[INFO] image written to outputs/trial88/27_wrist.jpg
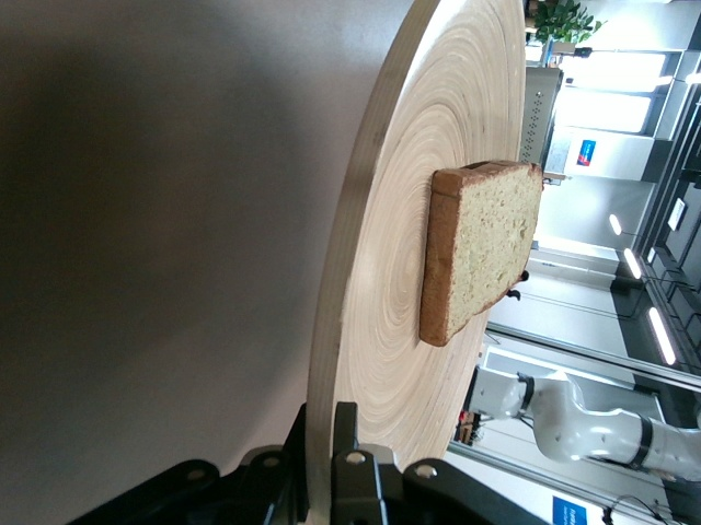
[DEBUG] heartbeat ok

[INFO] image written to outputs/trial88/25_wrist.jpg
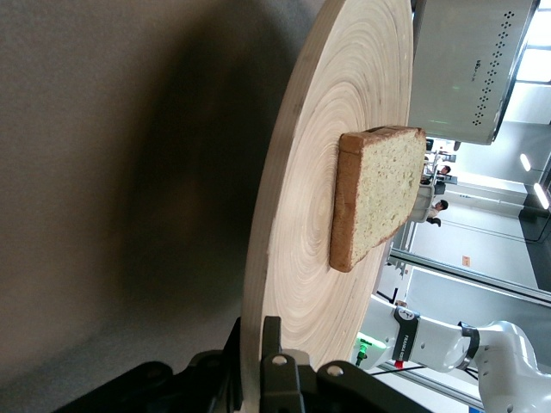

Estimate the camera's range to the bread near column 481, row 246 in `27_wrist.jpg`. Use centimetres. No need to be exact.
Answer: 25
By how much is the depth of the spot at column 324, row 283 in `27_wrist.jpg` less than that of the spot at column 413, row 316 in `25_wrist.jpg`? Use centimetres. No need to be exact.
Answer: 65
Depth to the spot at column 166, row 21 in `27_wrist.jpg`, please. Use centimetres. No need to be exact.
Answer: 19
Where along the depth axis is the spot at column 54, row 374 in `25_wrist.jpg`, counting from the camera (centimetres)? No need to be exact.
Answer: 12
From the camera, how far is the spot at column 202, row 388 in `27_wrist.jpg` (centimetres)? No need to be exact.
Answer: 27
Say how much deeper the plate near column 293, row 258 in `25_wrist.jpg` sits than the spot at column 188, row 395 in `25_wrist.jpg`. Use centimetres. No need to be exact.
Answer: 10
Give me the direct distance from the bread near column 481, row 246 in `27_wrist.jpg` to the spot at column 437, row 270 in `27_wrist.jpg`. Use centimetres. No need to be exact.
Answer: 4
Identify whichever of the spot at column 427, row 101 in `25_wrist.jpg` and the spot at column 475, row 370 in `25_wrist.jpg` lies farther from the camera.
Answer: spot at column 475, row 370 in `25_wrist.jpg`
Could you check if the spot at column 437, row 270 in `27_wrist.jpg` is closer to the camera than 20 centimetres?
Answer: No.
